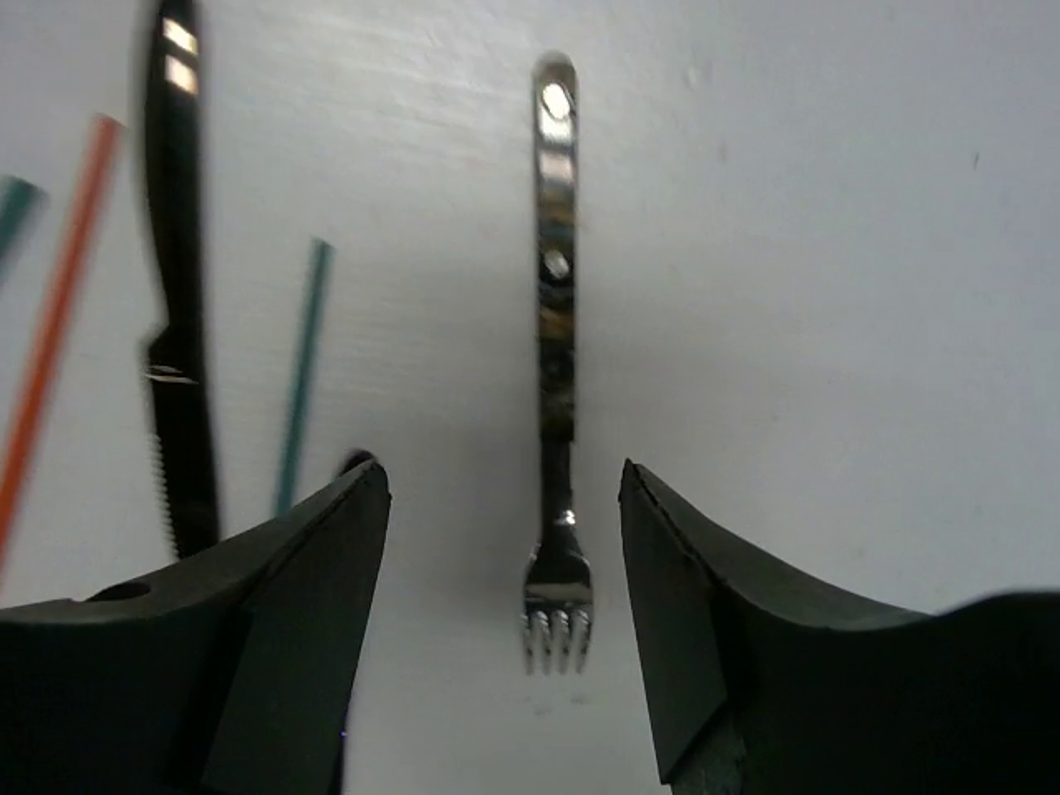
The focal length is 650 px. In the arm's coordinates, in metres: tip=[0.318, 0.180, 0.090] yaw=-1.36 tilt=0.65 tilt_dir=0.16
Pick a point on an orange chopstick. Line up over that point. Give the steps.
Orange chopstick: pixel (38, 376)
Where the gripper would land: (505, 406)
Gap right in the image ≈ -0.151 m
Gap up in the image ≈ 0.011 m
Image right, in the arm's axes = (cos(yaw), sin(yaw)) = (cos(-1.36), sin(-1.36)) = (0.209, -0.978)
Image up, in the arm's axes = (-sin(yaw), cos(yaw)) = (0.978, 0.209)
Move = gap right × image right + gap up × image up = -0.151 × (0.209, -0.978) + 0.011 × (0.978, 0.209) = (-0.021, 0.150) m
New position = tip + move = (0.318, 0.180) + (-0.021, 0.150) = (0.297, 0.330) m
Distance to move = √((-0.021)² + 0.150²) = 0.151 m
Lined up to begin with (within 0.02 m)? 0.151 ≥ 0.02, so no
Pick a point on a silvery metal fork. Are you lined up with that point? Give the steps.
Silvery metal fork: pixel (557, 588)
Where the gripper would land: (505, 406)
Gap right in the image ≈ 0.018 m
Gap up in the image ≈ -0.068 m
Image right, in the arm's axes = (cos(yaw), sin(yaw)) = (cos(-1.36), sin(-1.36)) = (0.209, -0.978)
Image up, in the arm's axes = (-sin(yaw), cos(yaw)) = (0.978, 0.209)
Move = gap right × image right + gap up × image up = 0.018 × (0.209, -0.978) + (-0.068) × (0.978, 0.209) = (-0.063, -0.032) m
New position = tip + move = (0.318, 0.180) + (-0.063, -0.032) = (0.255, 0.148) m
Distance to move = √((-0.063)² + (-0.032)²) = 0.071 m
Lined up (within 0.02 m)? 0.071 ≥ 0.02, so no
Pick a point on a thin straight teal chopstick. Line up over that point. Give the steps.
Thin straight teal chopstick: pixel (322, 252)
Where the gripper would land: (505, 406)
Gap right in the image ≈ -0.057 m
Gap up in the image ≈ 0.050 m
Image right, in the arm's axes = (cos(yaw), sin(yaw)) = (cos(-1.36), sin(-1.36)) = (0.209, -0.978)
Image up, in the arm's axes = (-sin(yaw), cos(yaw)) = (0.978, 0.209)
Move = gap right × image right + gap up × image up = -0.057 × (0.209, -0.978) + 0.050 × (0.978, 0.209) = (0.037, 0.066) m
New position = tip + move = (0.318, 0.180) + (0.037, 0.066) = (0.355, 0.246) m
Distance to move = √(0.037² + 0.066²) = 0.076 m
Lined up to begin with (within 0.02 m)? 0.076 ≥ 0.02, so no
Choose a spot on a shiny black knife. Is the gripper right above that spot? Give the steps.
Shiny black knife: pixel (174, 373)
Where the gripper would land: (505, 406)
Gap right in the image ≈ -0.108 m
Gap up in the image ≈ 0.012 m
Image right, in the arm's axes = (cos(yaw), sin(yaw)) = (cos(-1.36), sin(-1.36)) = (0.209, -0.978)
Image up, in the arm's axes = (-sin(yaw), cos(yaw)) = (0.978, 0.209)
Move = gap right × image right + gap up × image up = -0.108 × (0.209, -0.978) + 0.012 × (0.978, 0.209) = (-0.011, 0.108) m
New position = tip + move = (0.318, 0.180) + (-0.011, 0.108) = (0.307, 0.288) m
Distance to move = √((-0.011)² + 0.108²) = 0.109 m
Lined up (within 0.02 m)? 0.109 ≥ 0.02, so no
